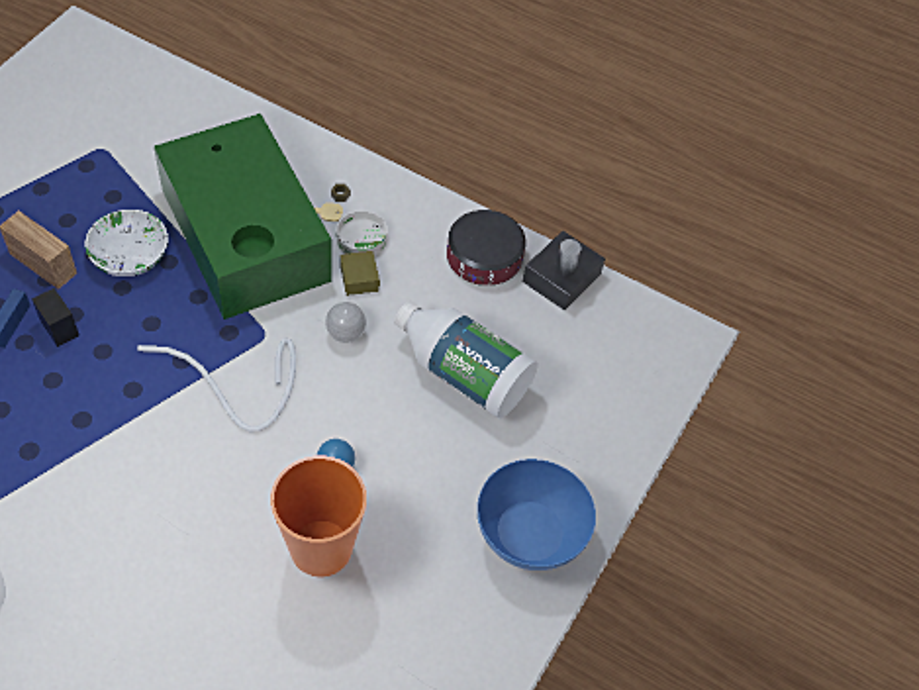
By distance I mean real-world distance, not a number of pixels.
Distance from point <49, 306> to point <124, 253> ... 121 millimeters
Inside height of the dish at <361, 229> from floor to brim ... 12 millimeters
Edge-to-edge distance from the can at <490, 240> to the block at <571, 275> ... 10 millimeters
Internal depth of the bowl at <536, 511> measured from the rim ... 43 millimeters
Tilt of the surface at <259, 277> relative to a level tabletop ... 90°
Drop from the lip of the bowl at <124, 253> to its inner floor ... 22 millimeters
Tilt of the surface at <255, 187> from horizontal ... 0°
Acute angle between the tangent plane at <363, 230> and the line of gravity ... 89°
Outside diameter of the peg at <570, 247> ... 22 millimeters
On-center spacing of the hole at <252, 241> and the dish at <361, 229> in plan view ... 131 millimeters
